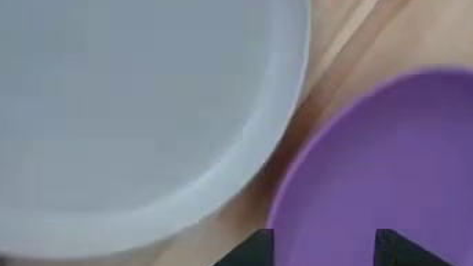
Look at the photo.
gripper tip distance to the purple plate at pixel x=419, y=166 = 0.183 meters.
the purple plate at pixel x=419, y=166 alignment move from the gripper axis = Right: 0.070 meters, down: 0.036 meters.
